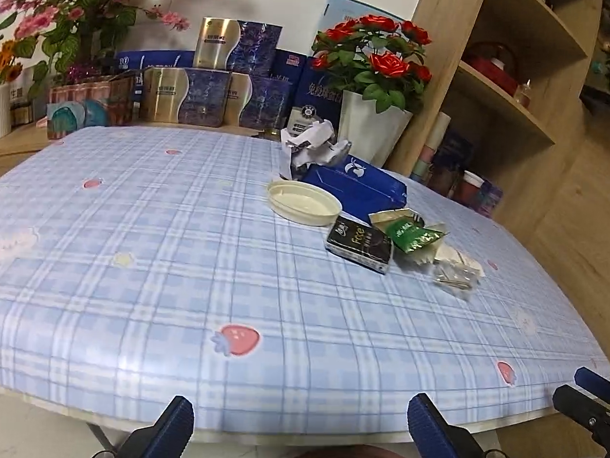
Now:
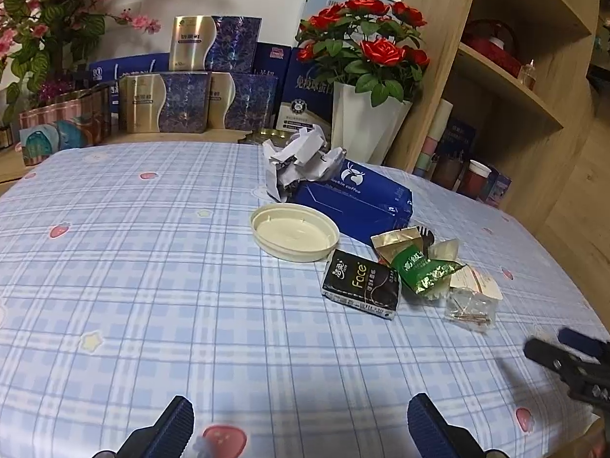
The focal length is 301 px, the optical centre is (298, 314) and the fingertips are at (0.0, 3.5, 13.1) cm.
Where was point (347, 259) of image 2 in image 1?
[348, 223]
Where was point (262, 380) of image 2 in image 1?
[274, 298]
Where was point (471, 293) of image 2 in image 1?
[455, 265]
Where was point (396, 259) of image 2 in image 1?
[389, 228]
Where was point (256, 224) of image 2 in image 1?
[271, 193]
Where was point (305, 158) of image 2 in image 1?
[317, 143]
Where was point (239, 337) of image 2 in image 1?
[255, 267]
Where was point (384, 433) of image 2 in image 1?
[379, 351]
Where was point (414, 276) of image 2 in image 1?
[404, 239]
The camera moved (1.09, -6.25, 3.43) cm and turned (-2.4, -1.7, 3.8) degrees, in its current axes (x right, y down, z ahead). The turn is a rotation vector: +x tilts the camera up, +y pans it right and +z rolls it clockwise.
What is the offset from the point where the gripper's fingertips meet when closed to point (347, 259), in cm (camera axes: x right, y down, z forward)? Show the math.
In image 1: (348, 223)
Lens distortion: too large to triangulate
Estimated depth ~ 25.9 cm
Right of the camera ~ 4.4 cm
Down from the camera ~ -4.8 cm
Offset = (right, down, depth) - fingertips = (4.4, -4.8, 25.9) - (0.0, 3.5, 13.1) = (4.4, -8.3, 12.8) cm
Between the fingers? no
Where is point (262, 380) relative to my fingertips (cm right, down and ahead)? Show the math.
In image 1: (274, 298)
Lens distortion: small
Corrected for the turn = (274, 298) rotated by (2.4, 1.7, -3.8) degrees = (281, 287)
Shift in y = 287 - 380 = -93 px
Pixels from centre = 287 - 314 = -27 px
Depth = (focal length * move down - pixels from centre * move ahead) / shift = (301 * (-6.25) - (-27) * 3.43) / (-93) = (-1881.25 - (-92.61)) / (-93) = -1788.64 / (-93) = 19.2 cm
Right of the camera = (x - centre x) * depth / focal length = (262 - 298) * 19.2 / 301 = -2.3 cm
Down from the camera = (y - centre y) * depth / focal length = (380 - 314) * 19.2 / 301 = 4.2 cm
Offset = (right, down, depth) - fingertips = (-2.3, 4.2, 19.2) - (0.0, 3.5, 13.1) = (-2.3, 0.7, 6.1) cm
Between the fingers? no
